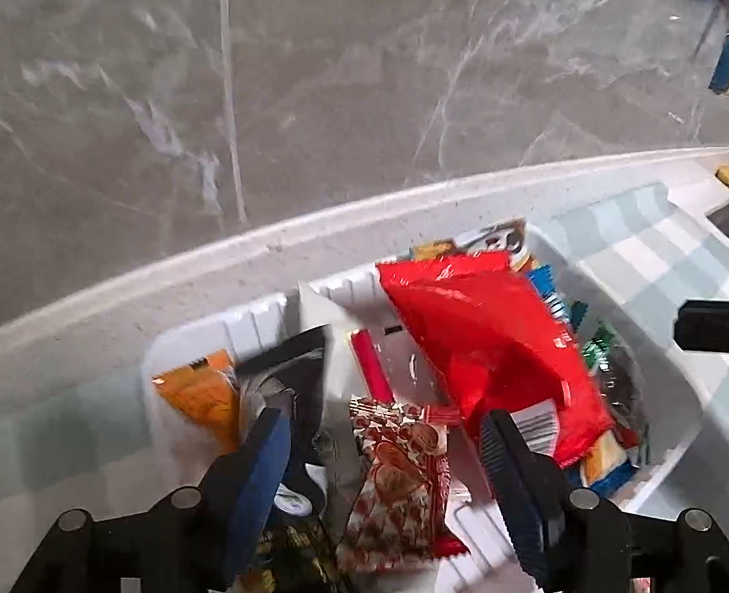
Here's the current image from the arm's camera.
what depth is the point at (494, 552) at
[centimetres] 18.4 cm, roughly.
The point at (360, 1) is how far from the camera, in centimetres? About 15.2 cm from the camera.
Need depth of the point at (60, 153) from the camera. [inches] The point at (60, 153) sits about 4.8 in away.
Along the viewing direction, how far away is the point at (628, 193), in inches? About 17.4 in from the camera.
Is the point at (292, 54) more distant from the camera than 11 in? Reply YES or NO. NO
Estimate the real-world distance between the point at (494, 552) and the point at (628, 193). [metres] 0.460 m
